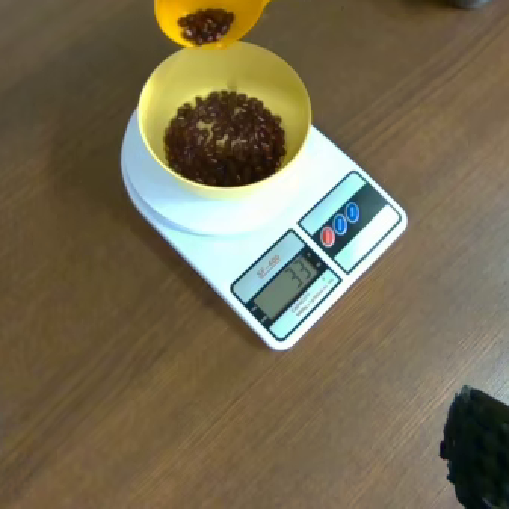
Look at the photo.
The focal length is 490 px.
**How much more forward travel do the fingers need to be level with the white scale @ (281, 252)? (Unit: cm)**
Estimated 25.9 centimetres.

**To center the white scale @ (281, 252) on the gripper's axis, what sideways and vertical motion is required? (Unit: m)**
Shift 0.041 metres right and 0.102 metres down.

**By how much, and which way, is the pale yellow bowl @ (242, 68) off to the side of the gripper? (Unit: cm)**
Best guess: 1.1 centimetres right.

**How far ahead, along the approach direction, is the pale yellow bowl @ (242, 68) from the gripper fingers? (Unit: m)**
Roughly 0.324 metres ahead of the tips.

